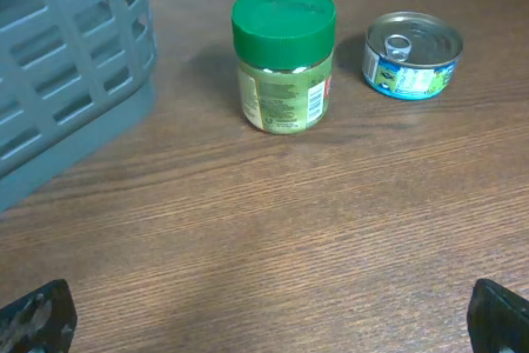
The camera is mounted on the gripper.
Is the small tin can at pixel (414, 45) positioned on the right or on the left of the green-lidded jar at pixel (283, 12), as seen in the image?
right
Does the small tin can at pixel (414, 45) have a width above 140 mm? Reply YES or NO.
NO
